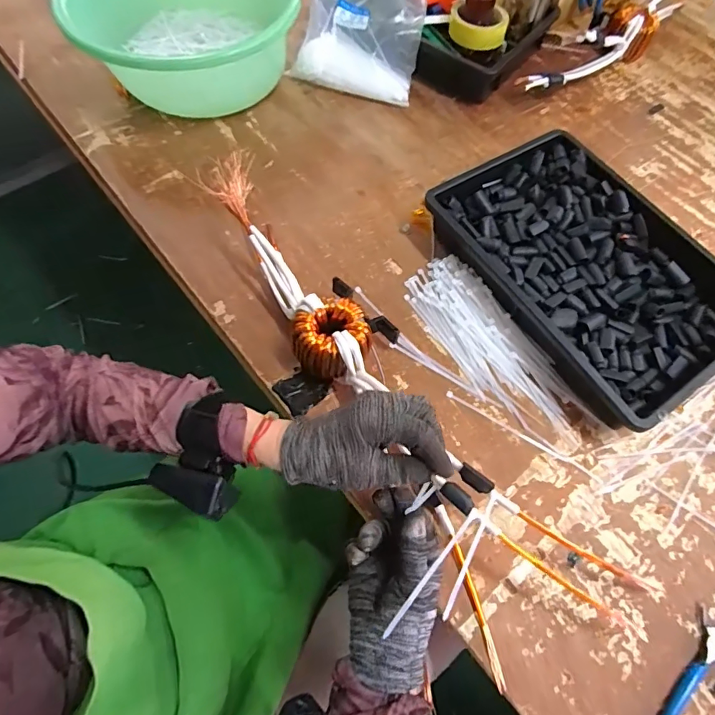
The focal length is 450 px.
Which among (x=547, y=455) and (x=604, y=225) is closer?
(x=547, y=455)

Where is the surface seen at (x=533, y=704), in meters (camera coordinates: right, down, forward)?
(0.153, 0.298, 0.377)

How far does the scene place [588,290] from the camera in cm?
51.0

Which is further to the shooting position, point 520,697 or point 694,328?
point 694,328

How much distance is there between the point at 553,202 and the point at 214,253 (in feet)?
1.485

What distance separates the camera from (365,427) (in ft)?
1.121

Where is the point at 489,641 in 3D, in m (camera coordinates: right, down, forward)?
(0.120, 0.253, 0.397)

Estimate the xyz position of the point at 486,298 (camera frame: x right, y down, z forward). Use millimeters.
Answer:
(160, -74, 533)

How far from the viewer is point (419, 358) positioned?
525 millimetres

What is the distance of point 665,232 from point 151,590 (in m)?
0.700

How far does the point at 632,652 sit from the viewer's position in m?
0.386

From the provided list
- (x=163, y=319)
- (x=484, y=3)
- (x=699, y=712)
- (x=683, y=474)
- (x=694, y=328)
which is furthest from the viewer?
(x=163, y=319)

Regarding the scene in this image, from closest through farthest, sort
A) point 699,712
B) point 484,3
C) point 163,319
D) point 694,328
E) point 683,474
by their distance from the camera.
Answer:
point 699,712 → point 683,474 → point 694,328 → point 484,3 → point 163,319

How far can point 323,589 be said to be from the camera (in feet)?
1.840

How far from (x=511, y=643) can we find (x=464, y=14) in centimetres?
88.6

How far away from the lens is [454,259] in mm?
557

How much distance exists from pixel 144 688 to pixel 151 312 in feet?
4.192

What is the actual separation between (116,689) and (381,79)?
0.784 meters

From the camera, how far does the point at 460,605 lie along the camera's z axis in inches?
16.31

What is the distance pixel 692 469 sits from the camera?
44.8 centimetres

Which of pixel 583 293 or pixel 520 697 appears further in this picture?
pixel 583 293

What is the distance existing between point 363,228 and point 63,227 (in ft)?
4.292

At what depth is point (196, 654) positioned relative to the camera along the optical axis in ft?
1.490
